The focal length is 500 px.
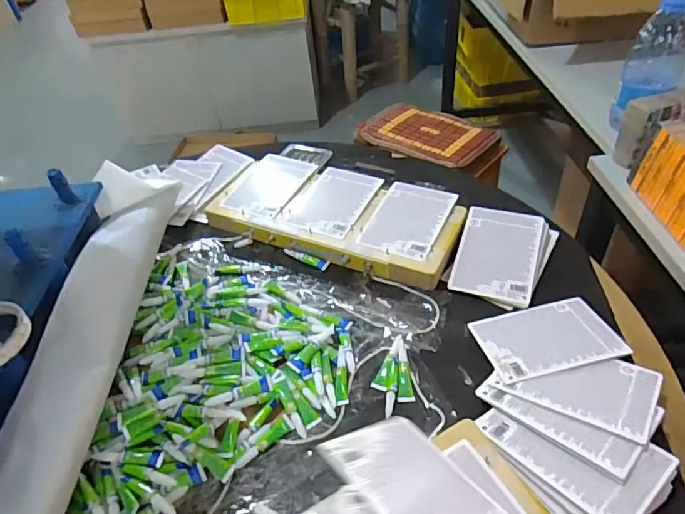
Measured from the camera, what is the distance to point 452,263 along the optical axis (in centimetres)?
76.3

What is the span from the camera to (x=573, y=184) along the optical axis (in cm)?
175.1

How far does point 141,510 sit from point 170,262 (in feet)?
1.317

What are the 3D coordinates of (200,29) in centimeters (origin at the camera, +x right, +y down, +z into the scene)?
(-67.2, -107.0, 233.7)

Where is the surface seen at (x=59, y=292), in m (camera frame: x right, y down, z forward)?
(-0.354, 0.044, 0.621)

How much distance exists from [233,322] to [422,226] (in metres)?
0.326

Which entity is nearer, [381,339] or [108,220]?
[381,339]

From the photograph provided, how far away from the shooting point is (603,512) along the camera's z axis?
1.548 ft

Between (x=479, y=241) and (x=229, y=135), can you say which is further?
(x=229, y=135)

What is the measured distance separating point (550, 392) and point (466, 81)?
2.376 m

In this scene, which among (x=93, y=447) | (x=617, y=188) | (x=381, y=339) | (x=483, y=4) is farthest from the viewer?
(x=483, y=4)

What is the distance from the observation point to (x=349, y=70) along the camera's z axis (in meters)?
2.745

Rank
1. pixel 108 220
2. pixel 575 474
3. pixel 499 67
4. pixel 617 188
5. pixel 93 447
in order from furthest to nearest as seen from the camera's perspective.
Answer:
pixel 499 67
pixel 617 188
pixel 108 220
pixel 93 447
pixel 575 474

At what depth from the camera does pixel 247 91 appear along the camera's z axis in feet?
8.234

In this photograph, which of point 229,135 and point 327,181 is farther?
point 229,135

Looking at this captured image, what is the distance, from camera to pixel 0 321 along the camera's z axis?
54.6 centimetres

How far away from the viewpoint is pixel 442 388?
0.622 meters

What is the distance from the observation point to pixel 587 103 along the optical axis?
110.2 centimetres

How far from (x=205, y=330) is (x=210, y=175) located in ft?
1.261

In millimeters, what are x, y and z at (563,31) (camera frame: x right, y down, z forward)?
(585, -597, 1311)

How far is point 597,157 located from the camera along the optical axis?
93.8cm

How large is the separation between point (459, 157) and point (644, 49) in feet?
1.451

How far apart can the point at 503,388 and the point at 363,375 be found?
0.172 metres
